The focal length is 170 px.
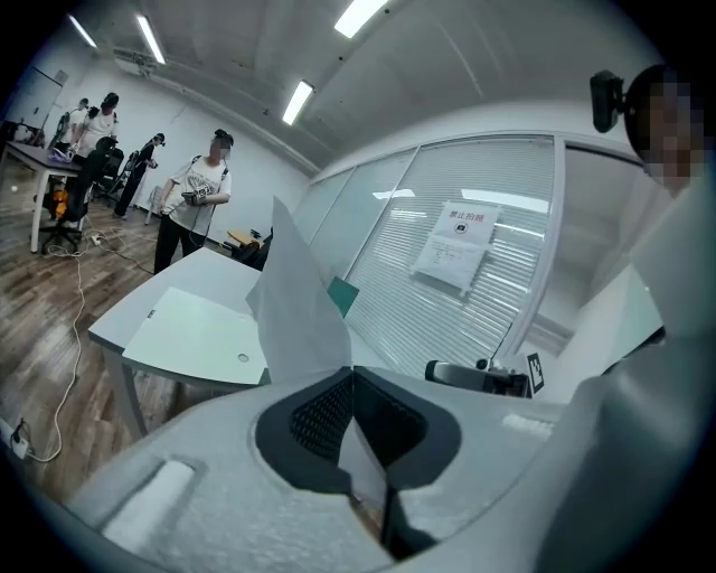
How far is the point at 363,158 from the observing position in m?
2.141

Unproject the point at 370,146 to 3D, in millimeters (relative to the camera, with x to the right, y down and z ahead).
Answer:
(229, -2110, 2135)

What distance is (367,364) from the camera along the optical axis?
72.2cm

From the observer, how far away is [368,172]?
1846 mm

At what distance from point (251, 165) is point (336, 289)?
4.432m

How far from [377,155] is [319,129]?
2491mm

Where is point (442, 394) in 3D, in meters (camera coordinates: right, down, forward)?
(0.040, 0.050, 0.065)

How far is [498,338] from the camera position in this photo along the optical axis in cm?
53.8

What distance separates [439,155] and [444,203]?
58.3cm

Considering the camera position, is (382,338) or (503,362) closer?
(503,362)

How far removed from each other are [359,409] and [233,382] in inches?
14.36

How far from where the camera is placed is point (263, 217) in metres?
3.784

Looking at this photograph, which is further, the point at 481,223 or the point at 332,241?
the point at 332,241

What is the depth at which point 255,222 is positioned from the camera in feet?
12.174

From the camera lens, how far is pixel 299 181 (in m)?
4.017

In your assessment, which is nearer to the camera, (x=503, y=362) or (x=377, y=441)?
(x=377, y=441)

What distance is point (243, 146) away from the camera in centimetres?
295.3
